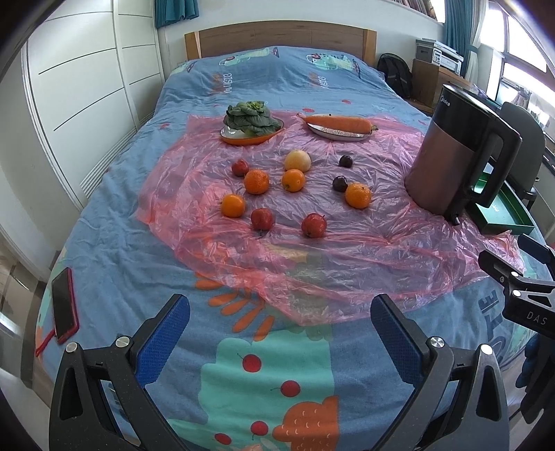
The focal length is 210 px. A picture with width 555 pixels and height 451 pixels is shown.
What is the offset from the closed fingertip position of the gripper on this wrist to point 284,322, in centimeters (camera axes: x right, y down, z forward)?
(0.7, 6.4, 9.4)

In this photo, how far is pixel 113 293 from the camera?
248 millimetres

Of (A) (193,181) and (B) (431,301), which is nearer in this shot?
(B) (431,301)

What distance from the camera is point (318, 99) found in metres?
0.75

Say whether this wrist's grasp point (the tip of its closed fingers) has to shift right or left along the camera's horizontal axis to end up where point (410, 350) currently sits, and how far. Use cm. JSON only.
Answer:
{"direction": "right", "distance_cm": 5.2}

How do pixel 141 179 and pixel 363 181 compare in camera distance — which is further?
pixel 141 179

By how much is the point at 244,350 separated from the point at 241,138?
444 mm

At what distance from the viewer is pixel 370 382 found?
17.0cm

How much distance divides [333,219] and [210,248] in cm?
18.7

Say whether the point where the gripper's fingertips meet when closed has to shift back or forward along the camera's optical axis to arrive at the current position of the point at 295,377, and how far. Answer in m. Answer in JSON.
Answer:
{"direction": "forward", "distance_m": 0.053}

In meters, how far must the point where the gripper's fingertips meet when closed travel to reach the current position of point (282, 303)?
0.11

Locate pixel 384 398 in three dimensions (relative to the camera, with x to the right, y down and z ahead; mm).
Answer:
(114, 177, 156)

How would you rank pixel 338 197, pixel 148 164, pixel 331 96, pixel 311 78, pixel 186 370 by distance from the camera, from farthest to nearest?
pixel 311 78
pixel 331 96
pixel 148 164
pixel 338 197
pixel 186 370

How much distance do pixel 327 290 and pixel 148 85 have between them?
5.842 ft

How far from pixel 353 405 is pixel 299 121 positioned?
0.61 m

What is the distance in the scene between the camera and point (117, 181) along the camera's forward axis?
1.409ft

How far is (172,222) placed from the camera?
0.28 m

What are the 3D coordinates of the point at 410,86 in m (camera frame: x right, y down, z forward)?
(1.149, -1.285, 1.253)

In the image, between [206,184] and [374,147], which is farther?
[374,147]

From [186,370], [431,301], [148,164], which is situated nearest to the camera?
[186,370]

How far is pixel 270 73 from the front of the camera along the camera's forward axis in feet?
2.97

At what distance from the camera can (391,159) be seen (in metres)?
0.41

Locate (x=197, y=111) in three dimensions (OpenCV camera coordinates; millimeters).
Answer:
(-329, -496, 716)

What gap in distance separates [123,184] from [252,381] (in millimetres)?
509

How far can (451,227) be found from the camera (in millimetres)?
288

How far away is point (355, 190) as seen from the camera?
12.76 inches

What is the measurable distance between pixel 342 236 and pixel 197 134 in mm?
497
